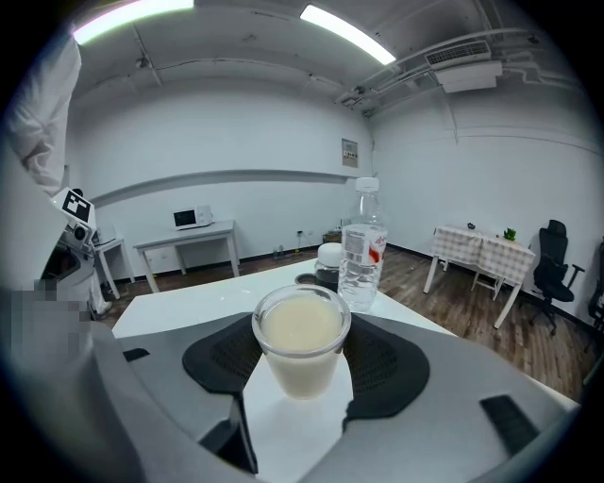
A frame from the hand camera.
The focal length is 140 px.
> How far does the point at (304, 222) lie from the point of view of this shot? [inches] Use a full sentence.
From where the picture was taken, the point at (304, 222) is about 101.0 in away.
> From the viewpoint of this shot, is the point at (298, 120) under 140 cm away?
no
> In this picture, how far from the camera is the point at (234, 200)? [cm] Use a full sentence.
The distance between the lens and the point at (234, 200) is 197.4 cm.
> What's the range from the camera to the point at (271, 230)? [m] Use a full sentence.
In camera coordinates, the point at (271, 230) has a depth of 2.348 m.
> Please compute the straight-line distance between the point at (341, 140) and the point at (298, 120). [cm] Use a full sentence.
The 3D distance between the point at (341, 140) and the point at (298, 120) comes to 90.0 cm.
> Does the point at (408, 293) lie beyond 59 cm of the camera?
yes
